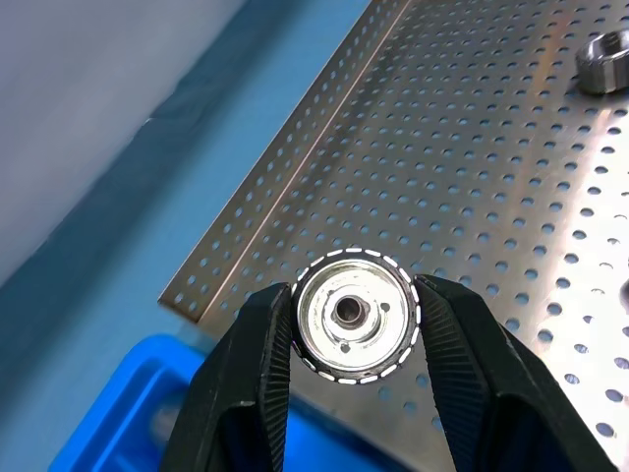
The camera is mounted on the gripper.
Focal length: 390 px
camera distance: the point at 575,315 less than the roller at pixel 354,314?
no
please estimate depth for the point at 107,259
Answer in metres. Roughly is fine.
0.39
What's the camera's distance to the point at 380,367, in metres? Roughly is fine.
0.10
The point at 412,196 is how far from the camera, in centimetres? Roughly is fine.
28
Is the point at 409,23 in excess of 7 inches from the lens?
yes
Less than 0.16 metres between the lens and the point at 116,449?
no
